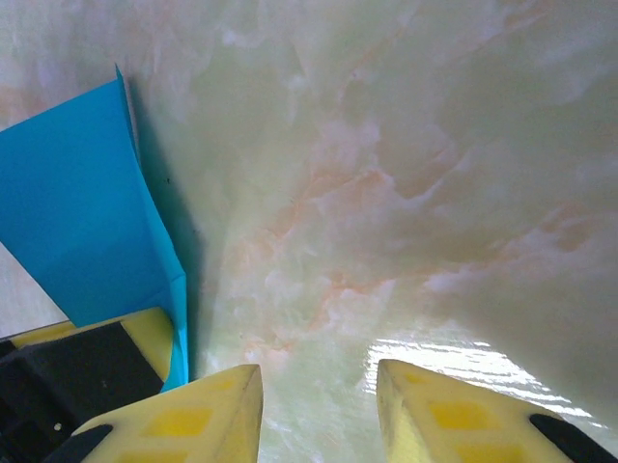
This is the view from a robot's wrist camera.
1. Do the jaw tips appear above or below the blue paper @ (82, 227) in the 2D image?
Below
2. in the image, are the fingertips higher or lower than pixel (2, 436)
Higher
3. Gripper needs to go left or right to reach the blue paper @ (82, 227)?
Left
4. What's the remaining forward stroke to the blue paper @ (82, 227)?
Roughly 10.1 cm
